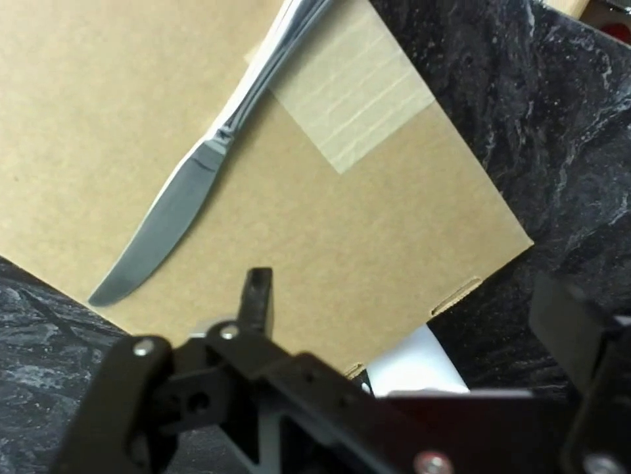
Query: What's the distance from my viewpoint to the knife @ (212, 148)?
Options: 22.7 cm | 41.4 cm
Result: 22.7 cm
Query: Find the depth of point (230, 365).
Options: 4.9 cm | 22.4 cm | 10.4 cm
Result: 10.4 cm
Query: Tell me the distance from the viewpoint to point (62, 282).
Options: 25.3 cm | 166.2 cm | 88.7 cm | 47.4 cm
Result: 25.3 cm
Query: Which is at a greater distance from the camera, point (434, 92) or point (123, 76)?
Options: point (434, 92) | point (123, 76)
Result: point (434, 92)
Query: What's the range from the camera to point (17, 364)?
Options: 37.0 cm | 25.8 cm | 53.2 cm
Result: 37.0 cm
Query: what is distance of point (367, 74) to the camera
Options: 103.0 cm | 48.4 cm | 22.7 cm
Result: 22.7 cm
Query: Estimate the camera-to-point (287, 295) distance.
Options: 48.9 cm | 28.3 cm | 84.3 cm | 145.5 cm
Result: 28.3 cm
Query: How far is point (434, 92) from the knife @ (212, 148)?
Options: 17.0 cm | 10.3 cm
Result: 17.0 cm
